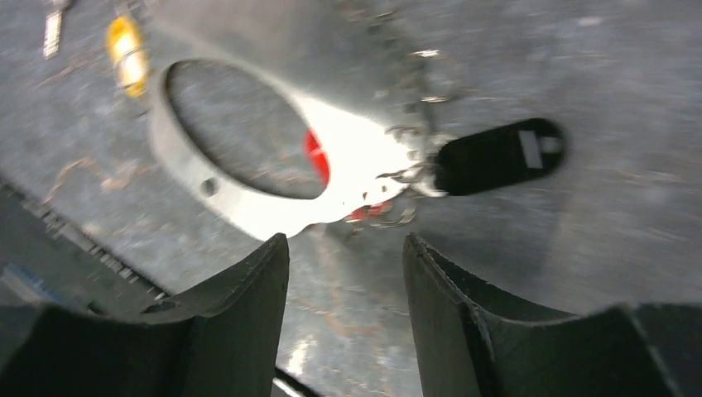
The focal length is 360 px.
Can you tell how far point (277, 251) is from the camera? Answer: 12.4 cm
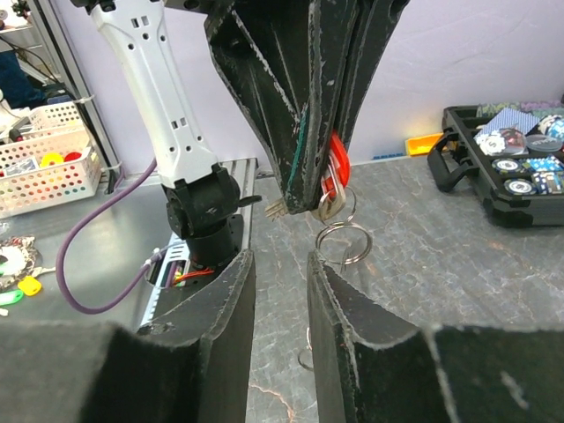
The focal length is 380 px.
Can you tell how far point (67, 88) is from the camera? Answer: 68.6 cm
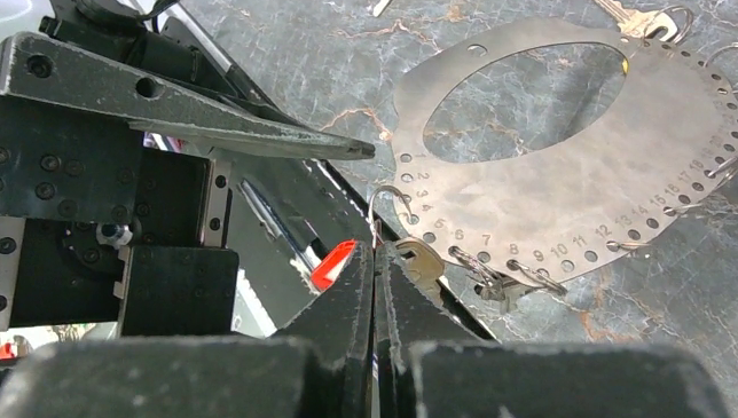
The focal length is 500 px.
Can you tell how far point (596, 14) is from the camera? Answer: 25.9 cm
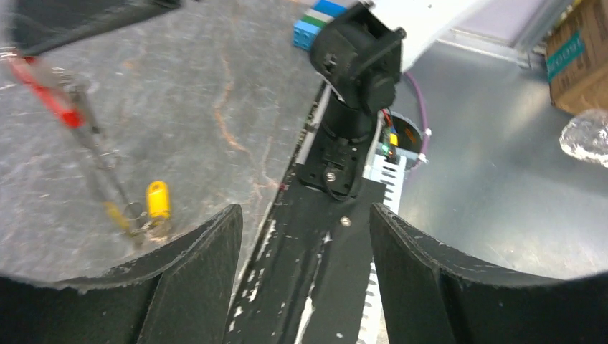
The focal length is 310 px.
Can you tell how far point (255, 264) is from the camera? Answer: 30.2 cm
